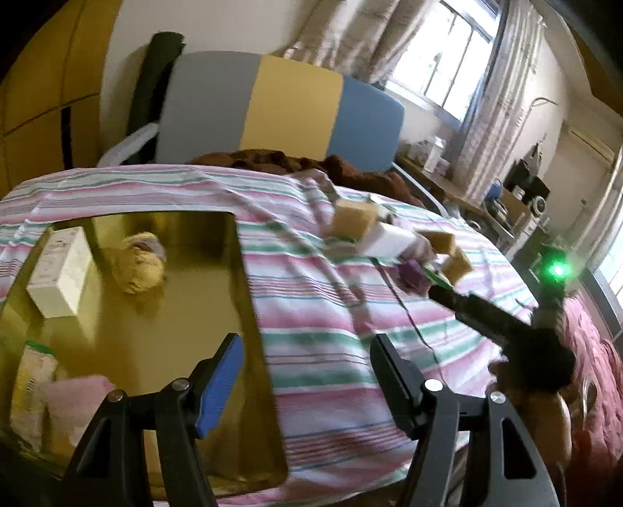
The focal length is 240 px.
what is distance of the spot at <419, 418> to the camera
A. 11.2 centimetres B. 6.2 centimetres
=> B
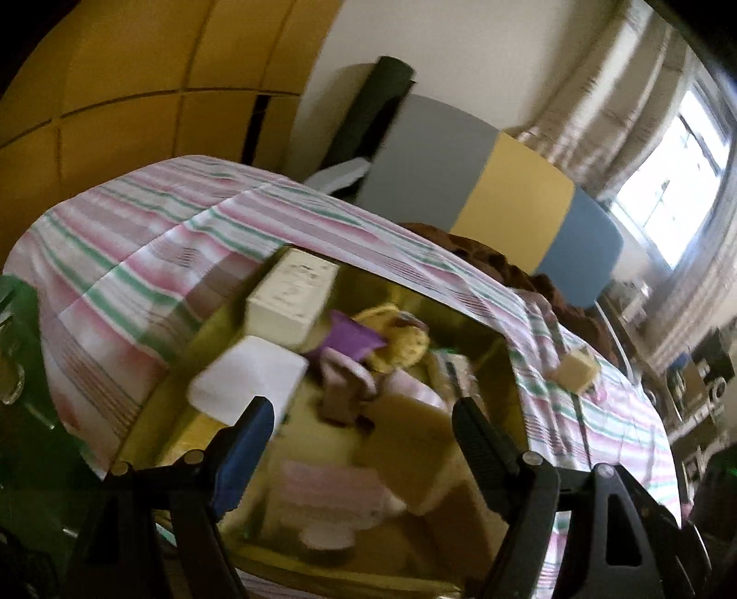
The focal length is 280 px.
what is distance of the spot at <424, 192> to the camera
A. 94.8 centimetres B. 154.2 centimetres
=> A
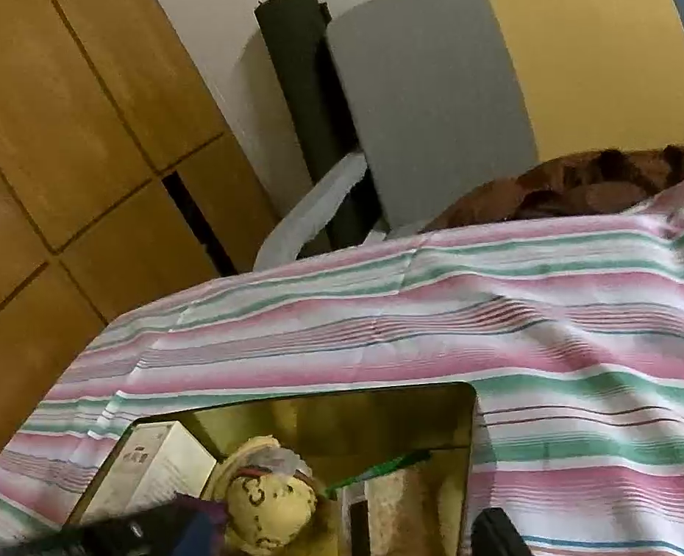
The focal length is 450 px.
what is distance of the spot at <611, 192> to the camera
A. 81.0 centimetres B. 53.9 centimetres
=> B
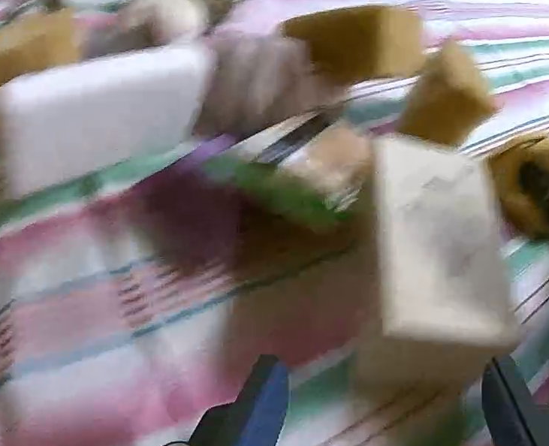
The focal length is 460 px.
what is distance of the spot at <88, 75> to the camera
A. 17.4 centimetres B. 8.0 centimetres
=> A
